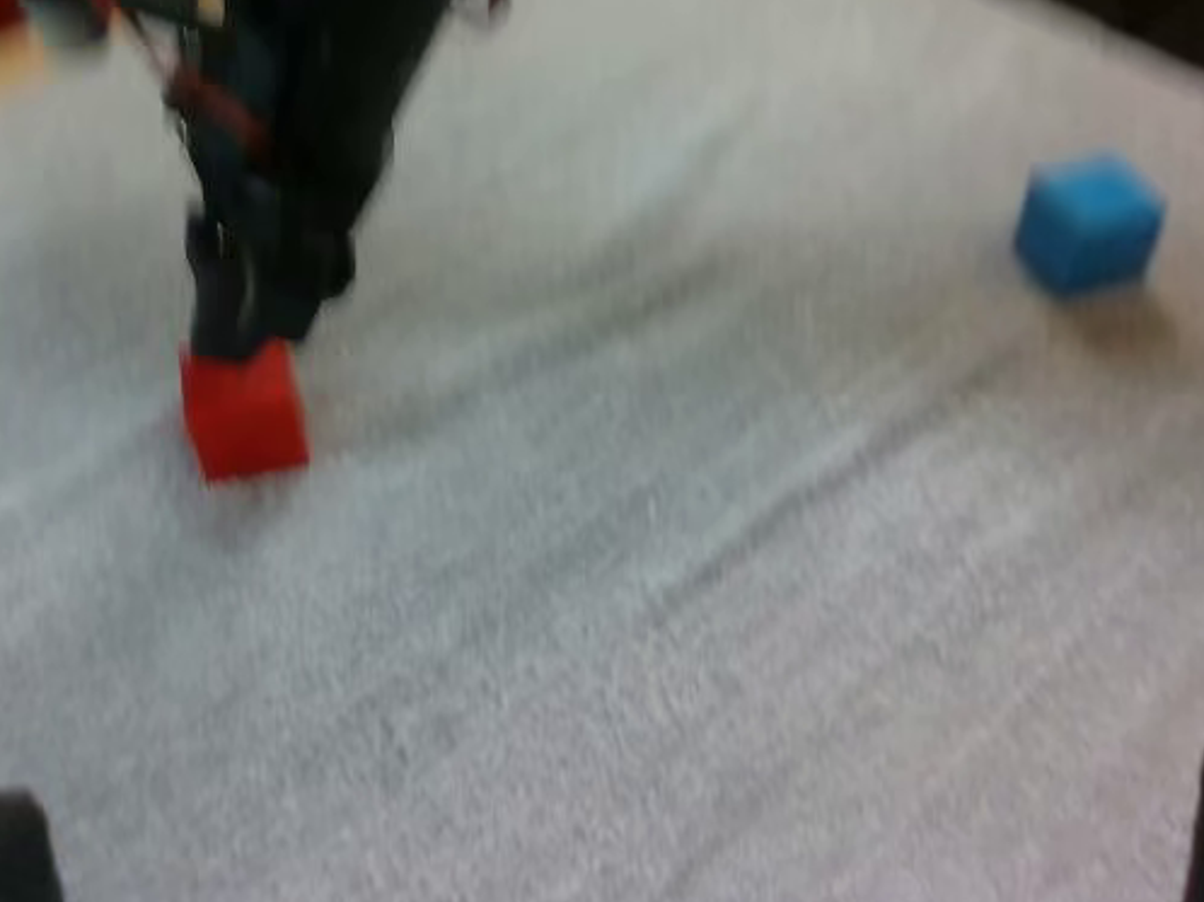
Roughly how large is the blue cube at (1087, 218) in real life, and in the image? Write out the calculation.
Real size: about 5.2 cm
Edges: (1077, 161), (1100, 287)
Size in pixels = sqrt((1100 - 1077)^2 + (287 - 161)^2) = 128 px
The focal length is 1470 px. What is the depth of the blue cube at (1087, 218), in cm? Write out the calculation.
Depth = focal length * real size / size in pixels = 1470 * 5.2 / 128 = 59.7 cm
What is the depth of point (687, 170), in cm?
66.7
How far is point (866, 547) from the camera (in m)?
0.515
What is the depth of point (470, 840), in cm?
44.3
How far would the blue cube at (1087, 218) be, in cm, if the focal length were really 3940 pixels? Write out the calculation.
Depth = focal length * real size / size in pixels = 3940 * 5.2 / 128 = 160.1 cm
